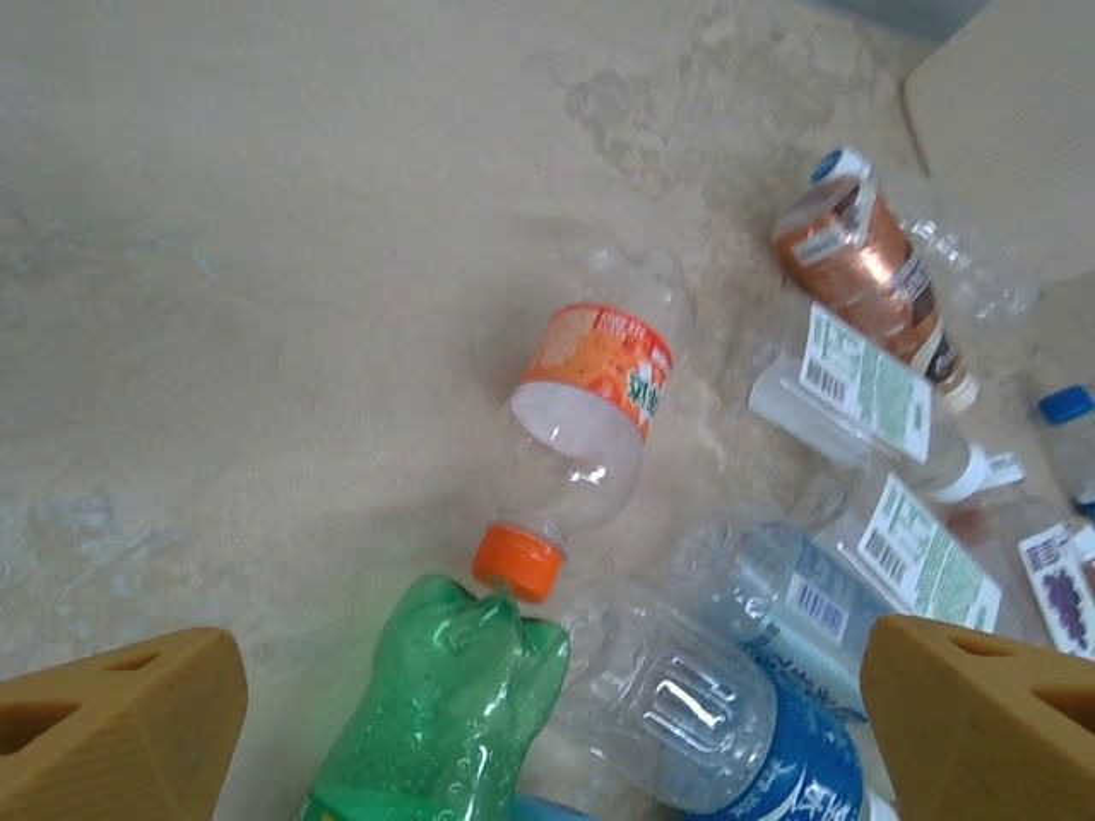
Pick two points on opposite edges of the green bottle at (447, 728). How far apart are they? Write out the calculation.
Physical size ~ 5.4 cm
Opposite edges: (364, 690), (523, 763)
Size in the image = sqrt((523 - 364)**2 + (763 - 690)**2) = 175 px
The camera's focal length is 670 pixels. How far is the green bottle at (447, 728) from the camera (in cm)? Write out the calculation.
Depth = focal length * physical size / size in the image = 670 * 5.4 / 175 = 20.7 cm
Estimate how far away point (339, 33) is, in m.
0.32
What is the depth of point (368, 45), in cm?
32.6
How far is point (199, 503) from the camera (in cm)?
23.3
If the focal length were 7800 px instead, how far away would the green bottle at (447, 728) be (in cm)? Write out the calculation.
Depth = focal length * physical size / size in the image = 7800 * 5.4 / 175 = 240.7 cm
